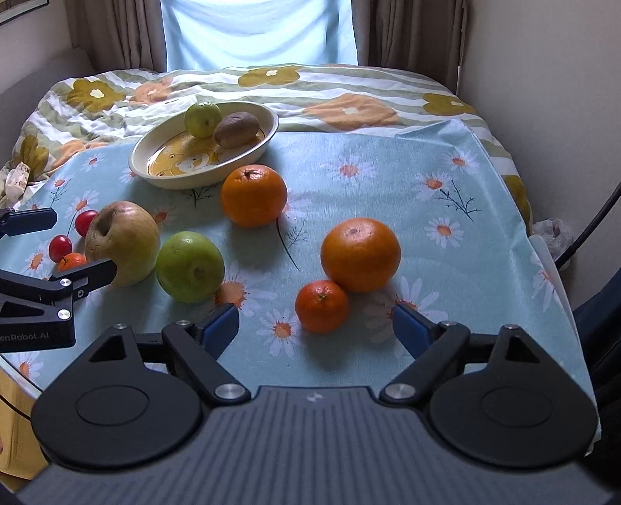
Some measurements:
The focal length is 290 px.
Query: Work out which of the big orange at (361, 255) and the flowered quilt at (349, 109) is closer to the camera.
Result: the big orange
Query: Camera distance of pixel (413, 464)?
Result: 3.5 centimeters
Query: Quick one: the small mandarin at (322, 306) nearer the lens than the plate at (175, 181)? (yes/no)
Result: yes
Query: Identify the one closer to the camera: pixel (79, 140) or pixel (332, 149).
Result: pixel (332, 149)
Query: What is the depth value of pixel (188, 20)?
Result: 120.2 centimeters
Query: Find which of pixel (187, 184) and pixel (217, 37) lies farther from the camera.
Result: pixel (217, 37)
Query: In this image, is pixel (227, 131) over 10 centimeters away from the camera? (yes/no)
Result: yes
